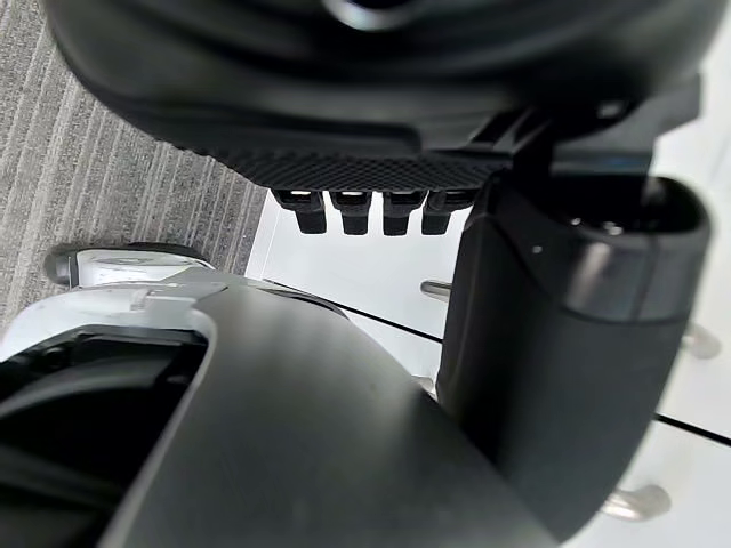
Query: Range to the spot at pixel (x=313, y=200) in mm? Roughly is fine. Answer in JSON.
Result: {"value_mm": 120}
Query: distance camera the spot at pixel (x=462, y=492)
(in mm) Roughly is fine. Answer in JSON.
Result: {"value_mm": 45}
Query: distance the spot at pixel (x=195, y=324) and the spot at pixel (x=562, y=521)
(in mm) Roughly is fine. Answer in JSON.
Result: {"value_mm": 87}
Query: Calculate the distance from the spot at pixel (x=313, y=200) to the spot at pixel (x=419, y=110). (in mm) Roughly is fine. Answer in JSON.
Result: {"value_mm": 79}
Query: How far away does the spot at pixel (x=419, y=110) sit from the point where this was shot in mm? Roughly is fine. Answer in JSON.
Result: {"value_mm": 47}
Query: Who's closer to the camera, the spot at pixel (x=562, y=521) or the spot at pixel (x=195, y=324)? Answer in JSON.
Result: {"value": "spot at pixel (x=562, y=521)"}
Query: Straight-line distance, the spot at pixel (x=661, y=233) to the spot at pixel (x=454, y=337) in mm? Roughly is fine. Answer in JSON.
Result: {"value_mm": 34}
